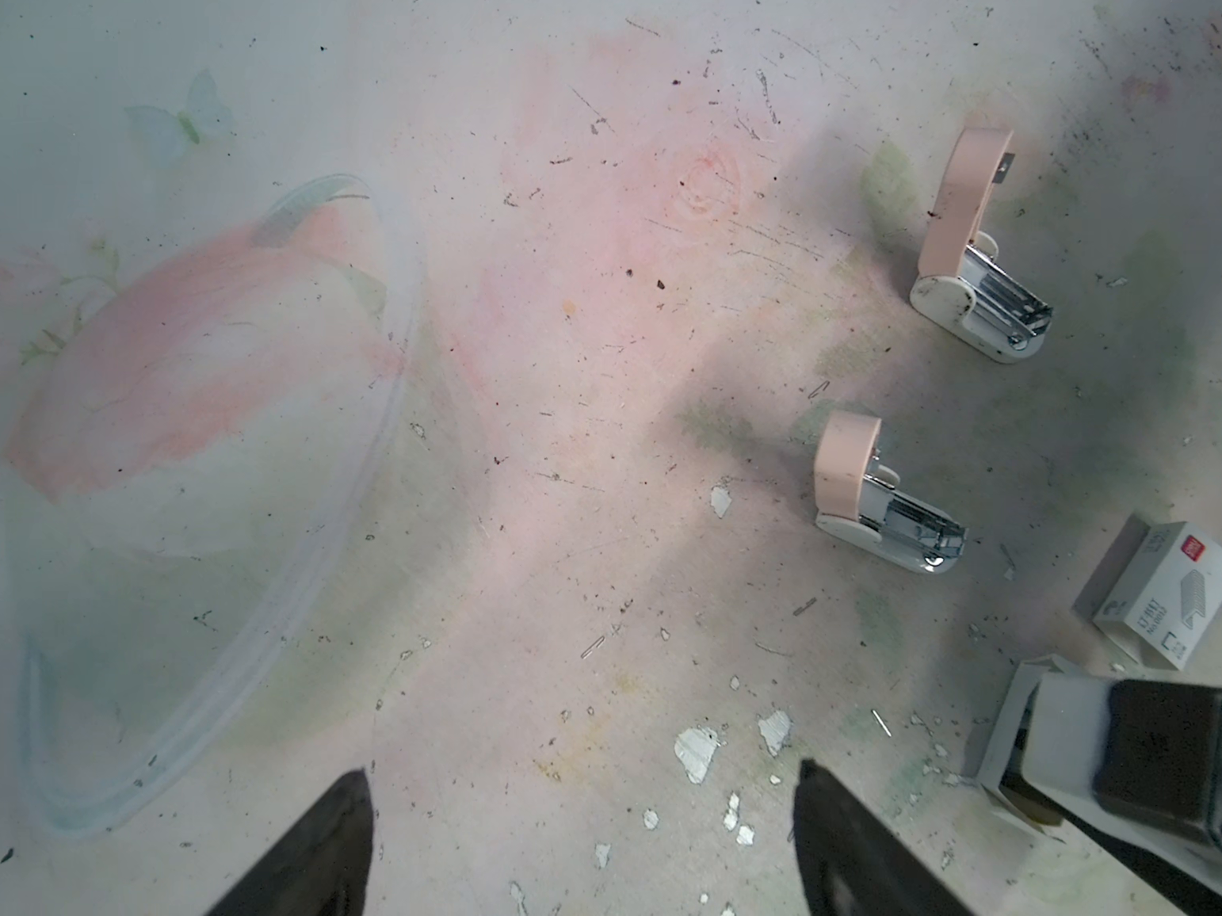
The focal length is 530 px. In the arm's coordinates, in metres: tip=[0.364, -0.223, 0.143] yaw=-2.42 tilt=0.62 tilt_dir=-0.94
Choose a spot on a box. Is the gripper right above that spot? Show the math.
Box: pixel (1173, 587)
Spot straight below the gripper: (552, 661)
Offset right in the picture ≈ 0.271 m
Offset up in the picture ≈ 0.029 m
Picture right, in the arm's axes = (cos(yaw), sin(yaw)) = (cos(-2.42), sin(-2.42)) = (-0.751, -0.661)
Picture up, in the arm's axes = (-sin(yaw), cos(yaw)) = (0.661, -0.751)
Move = offset right · picture right + offset up · picture up = 0.271 · (-0.751, -0.661) + 0.029 · (0.661, -0.751) = (-0.184, -0.201) m
Target = tip + move = (0.364, -0.223) + (-0.184, -0.201) = (0.180, -0.424) m
Distance to move = √((-0.184)² + (-0.201)²) = 0.273 m
Lined up (within 0.02 m)? 0.273 ≥ 0.02, so no
